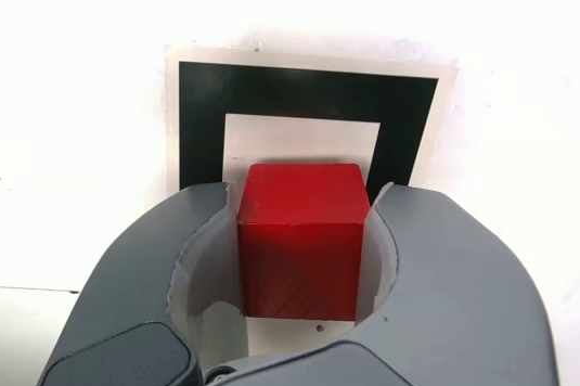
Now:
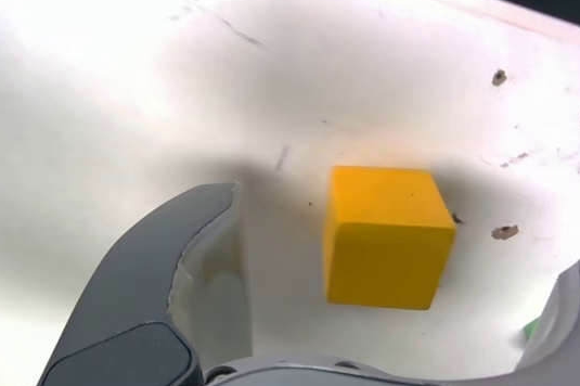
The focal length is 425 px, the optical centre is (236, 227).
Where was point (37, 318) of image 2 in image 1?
out of view
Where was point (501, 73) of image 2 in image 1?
[319, 326]
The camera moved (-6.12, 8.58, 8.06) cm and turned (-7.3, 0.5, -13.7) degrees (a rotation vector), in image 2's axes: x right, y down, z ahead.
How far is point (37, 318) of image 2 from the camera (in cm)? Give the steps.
Same point in image 1: out of view, so can't triangulate
Depth ~ 26.0 cm
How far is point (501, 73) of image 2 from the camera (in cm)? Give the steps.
Same point in image 1: (319, 326)
Lens distortion: small
Corrected for the turn = (319, 326) rotated by (7.3, -0.5, 13.7) degrees = (294, 286)
Parallax in y = 286 - 73 = 213 px
Pixels from centre = 286 - 227 = 59 px
Depth = (focal length * move down - pixels from centre * move ahead) / parallax = (425 * 8.58 - 59 * 8.06) / 213 = (3646.5 - 475.54) / 213 = 3170.96 / 213 = 14.9 cm
